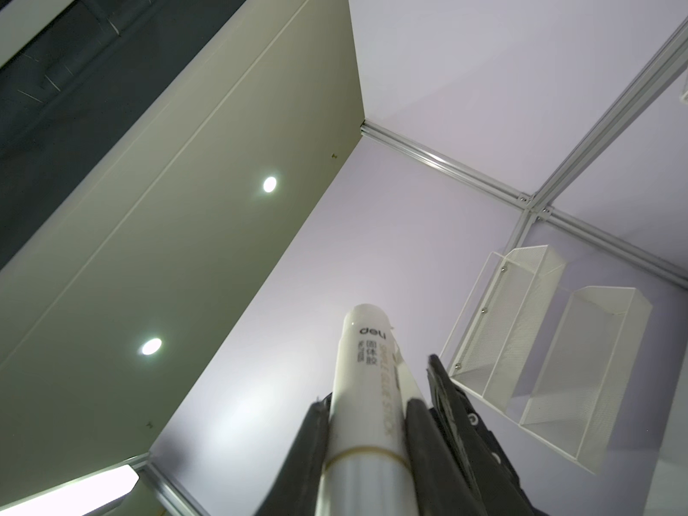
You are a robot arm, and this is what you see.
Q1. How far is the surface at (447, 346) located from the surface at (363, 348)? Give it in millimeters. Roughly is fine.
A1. 667

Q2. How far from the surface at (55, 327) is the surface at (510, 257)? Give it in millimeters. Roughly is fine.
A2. 2124

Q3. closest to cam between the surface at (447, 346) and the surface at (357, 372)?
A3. surface at (357, 372)

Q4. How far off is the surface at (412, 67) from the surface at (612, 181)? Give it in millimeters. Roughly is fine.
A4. 483

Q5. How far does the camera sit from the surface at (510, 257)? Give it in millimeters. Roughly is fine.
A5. 703

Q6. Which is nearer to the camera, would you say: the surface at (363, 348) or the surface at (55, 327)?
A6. surface at (363, 348)

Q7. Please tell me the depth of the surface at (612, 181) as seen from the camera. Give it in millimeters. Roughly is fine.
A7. 563

